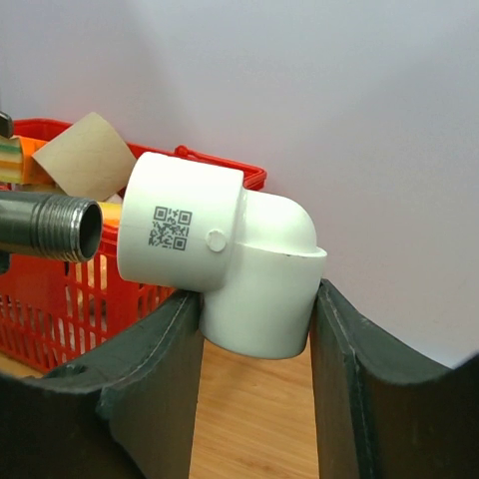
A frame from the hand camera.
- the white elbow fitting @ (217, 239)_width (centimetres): 5.5
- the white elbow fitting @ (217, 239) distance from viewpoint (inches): 4.2
